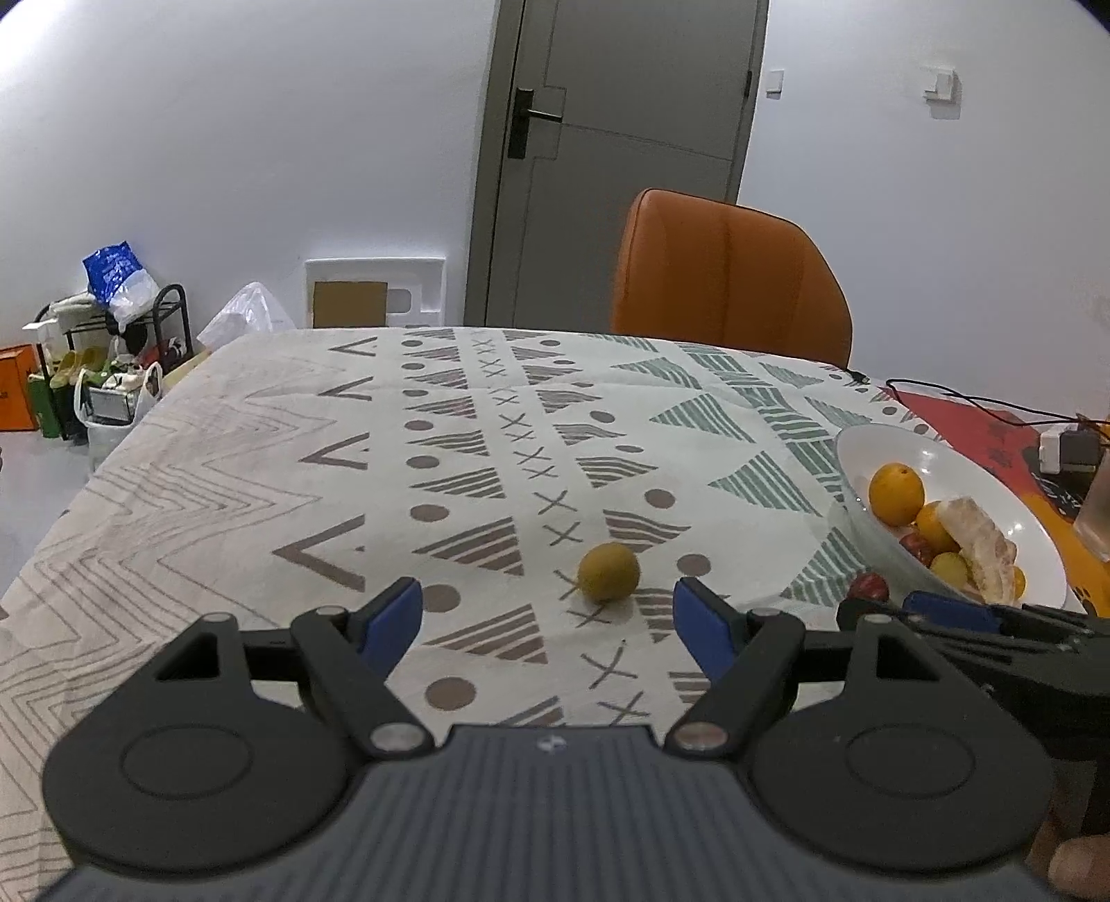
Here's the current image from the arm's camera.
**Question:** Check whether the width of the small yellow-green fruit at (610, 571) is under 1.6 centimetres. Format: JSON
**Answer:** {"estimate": false}

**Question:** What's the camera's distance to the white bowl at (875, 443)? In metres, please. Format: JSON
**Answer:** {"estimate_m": 0.333}

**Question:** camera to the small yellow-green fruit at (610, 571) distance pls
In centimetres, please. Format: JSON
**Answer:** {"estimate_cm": 21.8}

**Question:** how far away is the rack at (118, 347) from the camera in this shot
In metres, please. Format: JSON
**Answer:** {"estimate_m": 1.265}

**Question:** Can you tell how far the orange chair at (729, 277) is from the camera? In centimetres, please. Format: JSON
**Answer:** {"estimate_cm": 79.0}

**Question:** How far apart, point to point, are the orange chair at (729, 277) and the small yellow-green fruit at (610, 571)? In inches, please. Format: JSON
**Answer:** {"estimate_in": 28.7}

